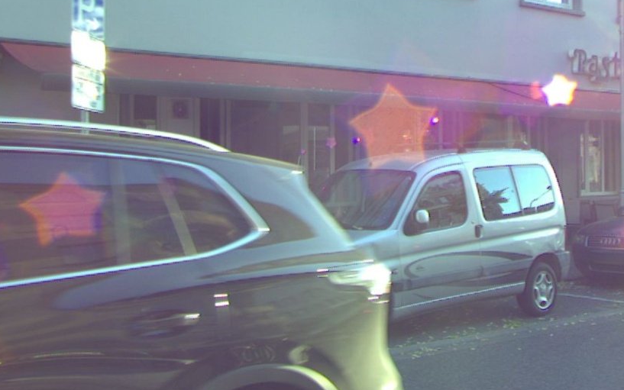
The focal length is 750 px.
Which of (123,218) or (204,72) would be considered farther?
(204,72)

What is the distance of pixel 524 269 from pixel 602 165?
10.7m

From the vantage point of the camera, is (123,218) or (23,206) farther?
(123,218)

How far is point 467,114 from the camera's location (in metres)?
14.3

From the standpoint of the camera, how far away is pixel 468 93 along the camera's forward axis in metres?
11.6

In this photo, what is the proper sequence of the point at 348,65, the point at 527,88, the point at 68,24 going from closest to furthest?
the point at 68,24 → the point at 348,65 → the point at 527,88

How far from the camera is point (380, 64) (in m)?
12.8

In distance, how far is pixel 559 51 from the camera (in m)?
15.9

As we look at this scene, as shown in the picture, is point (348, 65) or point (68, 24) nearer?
point (68, 24)

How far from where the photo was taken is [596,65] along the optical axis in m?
16.7

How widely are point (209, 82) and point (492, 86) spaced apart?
250 inches

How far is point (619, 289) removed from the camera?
9.63m

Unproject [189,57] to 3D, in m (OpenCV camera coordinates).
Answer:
(-1.66, -1.80, 10.06)

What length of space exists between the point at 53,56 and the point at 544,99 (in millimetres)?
8017

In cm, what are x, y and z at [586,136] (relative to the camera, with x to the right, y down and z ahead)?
(726, -150, 2035)

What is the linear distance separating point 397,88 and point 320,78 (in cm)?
110

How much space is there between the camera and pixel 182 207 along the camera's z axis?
4.03m

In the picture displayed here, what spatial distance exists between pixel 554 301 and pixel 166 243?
6.38 metres

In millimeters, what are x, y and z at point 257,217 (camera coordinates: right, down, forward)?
(-207, 77, 2782)

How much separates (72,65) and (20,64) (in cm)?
421

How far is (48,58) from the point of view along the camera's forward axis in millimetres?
8221

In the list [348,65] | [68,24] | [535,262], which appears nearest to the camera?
[68,24]

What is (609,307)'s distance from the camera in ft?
28.2
